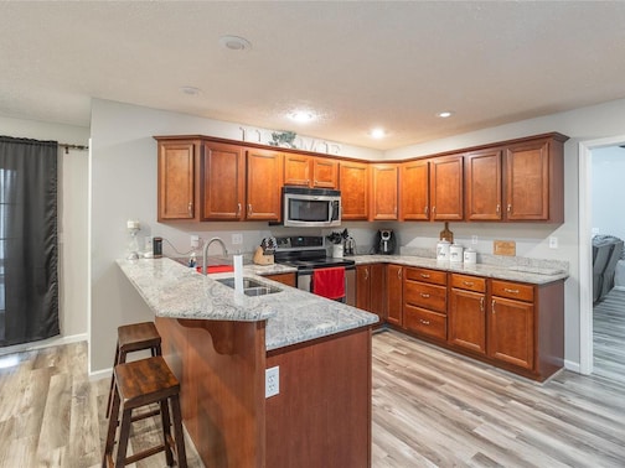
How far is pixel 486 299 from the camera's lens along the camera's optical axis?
3.25 m

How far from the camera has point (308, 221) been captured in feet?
13.5

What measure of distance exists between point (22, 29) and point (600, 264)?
715 cm

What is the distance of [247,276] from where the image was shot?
2705mm

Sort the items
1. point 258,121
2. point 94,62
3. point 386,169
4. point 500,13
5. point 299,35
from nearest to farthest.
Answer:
point 500,13, point 299,35, point 94,62, point 258,121, point 386,169

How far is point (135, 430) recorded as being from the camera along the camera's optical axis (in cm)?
250

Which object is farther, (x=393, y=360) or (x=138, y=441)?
(x=393, y=360)

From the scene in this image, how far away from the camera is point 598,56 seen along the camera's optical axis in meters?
2.16

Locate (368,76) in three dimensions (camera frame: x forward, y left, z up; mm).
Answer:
(2586, -436, 1201)

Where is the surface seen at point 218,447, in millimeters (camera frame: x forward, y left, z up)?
(1797, 471, -1094)

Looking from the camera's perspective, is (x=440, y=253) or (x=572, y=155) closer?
(x=572, y=155)

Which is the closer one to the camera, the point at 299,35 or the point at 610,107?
the point at 299,35

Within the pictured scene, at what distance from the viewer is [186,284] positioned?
6.32 feet

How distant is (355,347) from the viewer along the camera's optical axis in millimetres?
1626

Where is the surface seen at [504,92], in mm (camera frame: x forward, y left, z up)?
(2811, -1636, 1208)

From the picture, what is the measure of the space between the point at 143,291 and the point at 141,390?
18.8 inches

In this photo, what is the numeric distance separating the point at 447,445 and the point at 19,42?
3.72 metres

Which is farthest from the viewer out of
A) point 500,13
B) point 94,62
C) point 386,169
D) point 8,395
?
point 386,169

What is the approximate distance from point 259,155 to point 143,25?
1.87 metres

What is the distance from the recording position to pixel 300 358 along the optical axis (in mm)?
1469

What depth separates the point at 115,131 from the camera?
3341mm

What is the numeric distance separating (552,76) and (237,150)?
287cm

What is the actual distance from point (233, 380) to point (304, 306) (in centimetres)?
49
